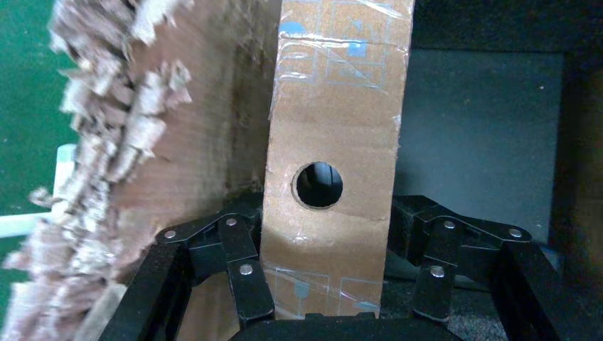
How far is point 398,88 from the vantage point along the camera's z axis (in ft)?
0.376

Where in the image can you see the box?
[330,164]
